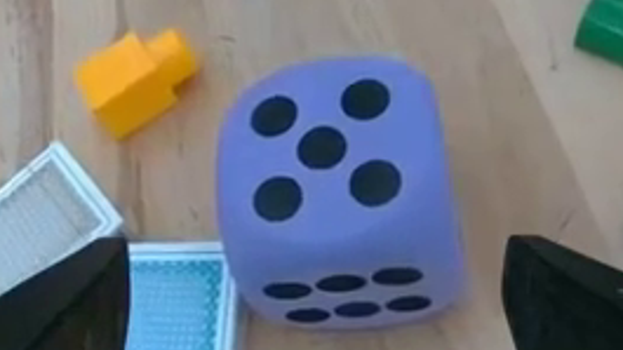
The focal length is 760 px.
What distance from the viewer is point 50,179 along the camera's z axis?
0.358 metres

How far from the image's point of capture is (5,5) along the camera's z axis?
1.483 ft

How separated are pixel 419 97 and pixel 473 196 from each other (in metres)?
0.080

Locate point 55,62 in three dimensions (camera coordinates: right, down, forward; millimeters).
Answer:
(-147, -64, 419)

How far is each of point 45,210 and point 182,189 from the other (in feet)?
0.213

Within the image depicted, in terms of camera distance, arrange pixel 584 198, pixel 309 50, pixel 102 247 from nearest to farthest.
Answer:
pixel 102 247 → pixel 584 198 → pixel 309 50

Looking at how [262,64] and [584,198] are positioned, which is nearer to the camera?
[584,198]

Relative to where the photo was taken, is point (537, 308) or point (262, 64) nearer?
point (537, 308)

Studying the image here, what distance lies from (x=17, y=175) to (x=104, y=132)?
4.9cm

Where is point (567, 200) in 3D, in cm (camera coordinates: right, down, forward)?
(10.1, 1.0, 31.5)

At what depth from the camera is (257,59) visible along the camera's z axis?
1.264 feet

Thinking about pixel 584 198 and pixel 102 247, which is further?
pixel 584 198

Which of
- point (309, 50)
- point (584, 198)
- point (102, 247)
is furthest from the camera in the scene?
point (309, 50)

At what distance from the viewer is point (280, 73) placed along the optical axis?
0.278 meters

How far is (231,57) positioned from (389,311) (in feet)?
0.550

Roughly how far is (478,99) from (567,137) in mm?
41

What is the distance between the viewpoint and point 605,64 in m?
0.339

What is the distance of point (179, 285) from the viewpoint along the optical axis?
1.038ft

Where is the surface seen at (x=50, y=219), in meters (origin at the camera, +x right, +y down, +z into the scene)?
(-0.123, 0.021, 0.347)

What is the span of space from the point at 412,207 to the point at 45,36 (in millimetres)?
281

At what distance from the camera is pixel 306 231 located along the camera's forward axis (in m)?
0.247

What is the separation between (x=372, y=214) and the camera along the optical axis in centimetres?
24.4

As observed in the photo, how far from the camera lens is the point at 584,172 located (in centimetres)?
31.8
